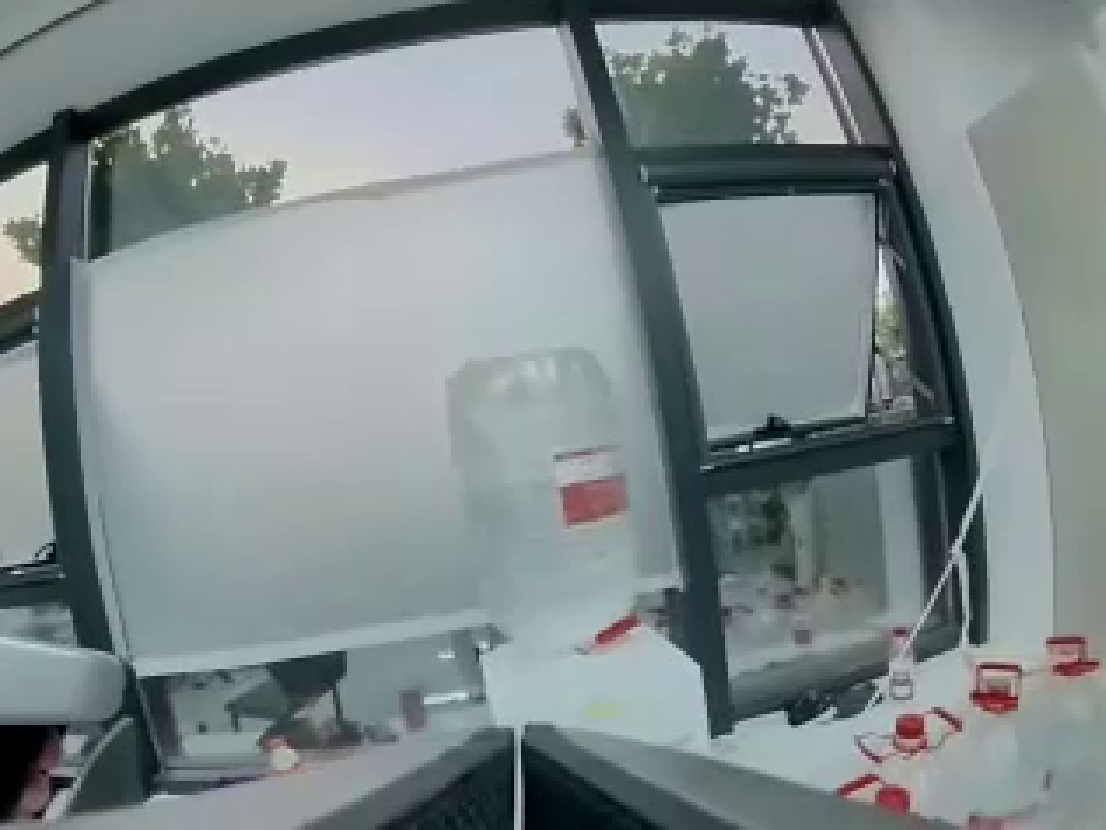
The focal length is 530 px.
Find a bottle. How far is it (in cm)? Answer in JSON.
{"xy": [533, 418], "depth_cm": 72.1}
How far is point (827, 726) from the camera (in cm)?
114.3
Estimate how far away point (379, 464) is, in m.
1.325
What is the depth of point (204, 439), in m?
1.320
